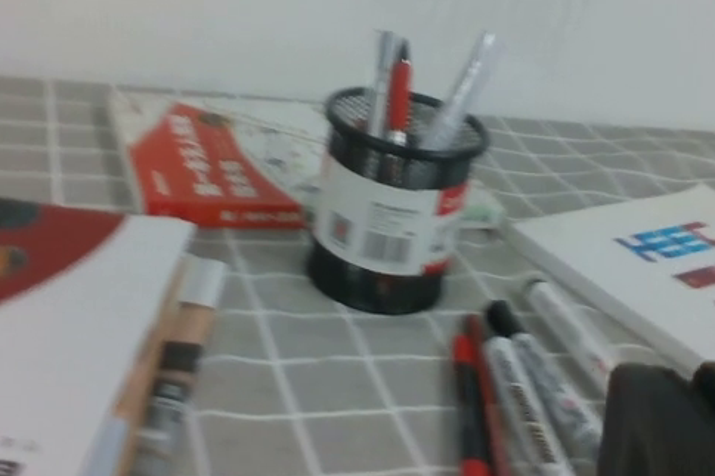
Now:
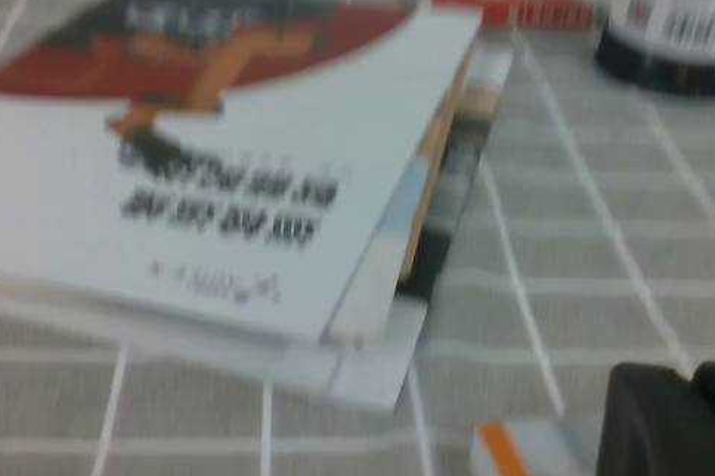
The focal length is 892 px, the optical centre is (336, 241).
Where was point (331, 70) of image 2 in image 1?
[26, 302]
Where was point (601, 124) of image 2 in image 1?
[311, 345]
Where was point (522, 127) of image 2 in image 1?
[232, 355]
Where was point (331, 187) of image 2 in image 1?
[10, 471]
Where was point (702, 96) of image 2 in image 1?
[404, 307]
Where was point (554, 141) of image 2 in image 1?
[264, 369]
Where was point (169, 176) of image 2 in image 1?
out of view
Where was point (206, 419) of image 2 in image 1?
out of view
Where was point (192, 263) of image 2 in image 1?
out of view
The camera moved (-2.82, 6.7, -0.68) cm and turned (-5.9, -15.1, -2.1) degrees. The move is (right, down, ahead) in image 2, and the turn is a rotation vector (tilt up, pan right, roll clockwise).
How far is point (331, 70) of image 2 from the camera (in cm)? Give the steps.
In image 1: (26, 302)
Lens distortion: small
Without the rotation = (26, 302) rotated by (5.9, 15.1, 2.1) degrees = (273, 202)
Shift in y = 202 - 70 = 132 px
Pixels from centre = 202 - 241 = -39 px
Depth = (focal length · move down - pixels from centre · move ahead) / shift = (892 · 6.7 - (-39) · (-0.68)) / 132 = (5976.4 - 26.52) / 132 = 5949.88 / 132 = 45.1 cm
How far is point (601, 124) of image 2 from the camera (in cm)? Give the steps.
In image 1: (311, 345)
Lens distortion: small
Without the rotation = (311, 345) rotated by (5.9, 15.1, 2.1) degrees = (547, 257)
Shift in y = 257 - 124 = 133 px
Pixels from centre = 257 - 241 = 16 px
Depth = (focal length · move down - pixels from centre · move ahead) / shift = (892 · 6.7 - 16 · (-0.68)) / 133 = (5976.4 - (-10.88)) / 133 = 5987.28 / 133 = 45.0 cm
